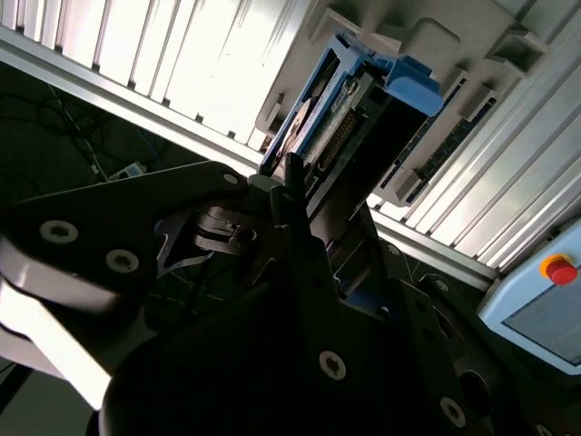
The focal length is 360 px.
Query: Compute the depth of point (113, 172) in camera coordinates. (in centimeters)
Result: I'd estimate 137.2 cm.
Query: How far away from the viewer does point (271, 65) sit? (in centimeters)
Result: The depth is 37.3 cm.
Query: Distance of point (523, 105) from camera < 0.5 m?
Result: Yes
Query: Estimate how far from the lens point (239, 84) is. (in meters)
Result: About 0.385 m.
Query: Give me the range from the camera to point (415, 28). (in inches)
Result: Approximately 9.0 in.
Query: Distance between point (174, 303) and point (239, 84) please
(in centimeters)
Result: About 144.3 cm.
